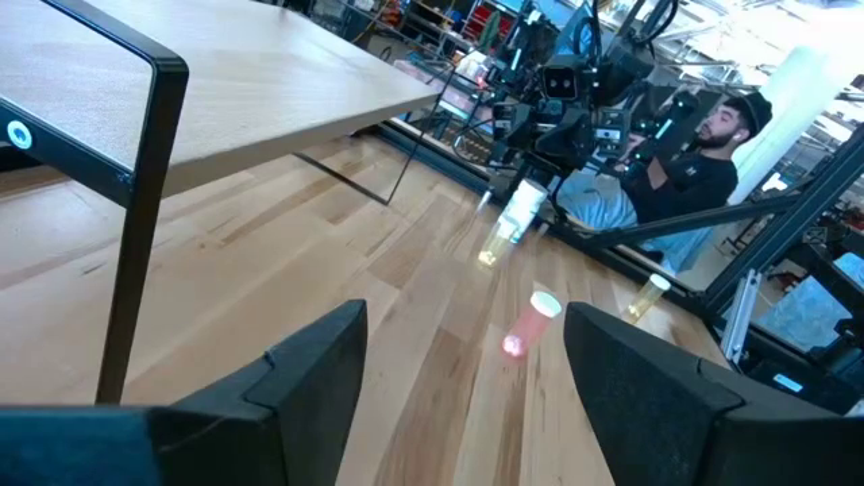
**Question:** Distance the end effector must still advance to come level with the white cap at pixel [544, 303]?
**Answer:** ~23.8 centimetres

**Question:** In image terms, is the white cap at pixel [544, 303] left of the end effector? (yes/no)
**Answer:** no

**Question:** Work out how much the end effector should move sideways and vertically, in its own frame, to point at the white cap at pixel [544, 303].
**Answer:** 8.2 centimetres to the right and 11.7 centimetres down

